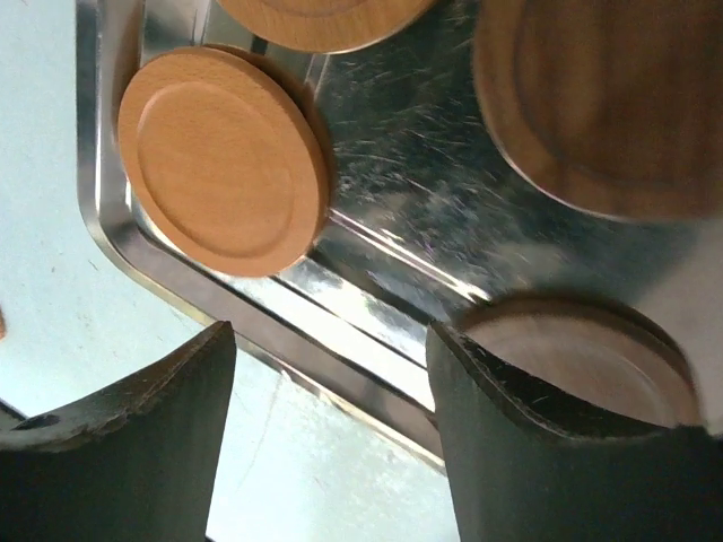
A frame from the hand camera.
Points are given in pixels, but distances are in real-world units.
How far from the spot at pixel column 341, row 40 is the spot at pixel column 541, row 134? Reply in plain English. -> That's roughly 63 millimetres.
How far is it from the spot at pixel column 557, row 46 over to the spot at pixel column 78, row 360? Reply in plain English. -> approx 332 millimetres
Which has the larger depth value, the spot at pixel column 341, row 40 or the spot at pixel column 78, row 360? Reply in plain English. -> The spot at pixel column 78, row 360 is further away.
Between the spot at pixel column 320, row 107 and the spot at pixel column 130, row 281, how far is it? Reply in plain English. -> 154 millimetres
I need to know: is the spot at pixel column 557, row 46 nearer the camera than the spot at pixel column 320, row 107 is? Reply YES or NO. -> YES.
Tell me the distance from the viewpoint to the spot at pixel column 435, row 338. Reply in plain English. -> 138 millimetres or so.
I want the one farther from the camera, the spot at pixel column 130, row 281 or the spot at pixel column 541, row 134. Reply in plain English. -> Probably the spot at pixel column 130, row 281.
